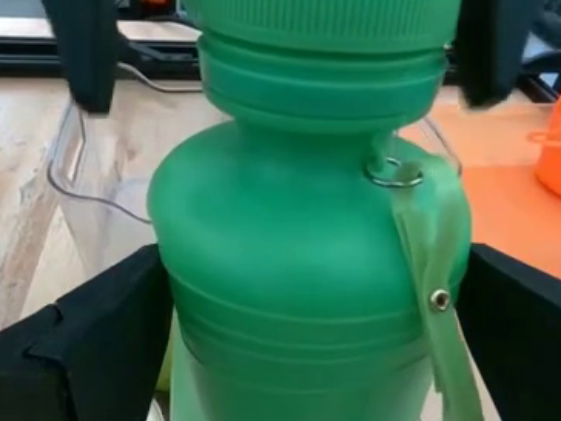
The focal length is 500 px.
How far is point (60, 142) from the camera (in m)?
0.32
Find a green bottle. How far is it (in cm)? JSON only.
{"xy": [310, 213], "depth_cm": 8.6}
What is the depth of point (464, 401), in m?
0.09
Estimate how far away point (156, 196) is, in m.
0.10
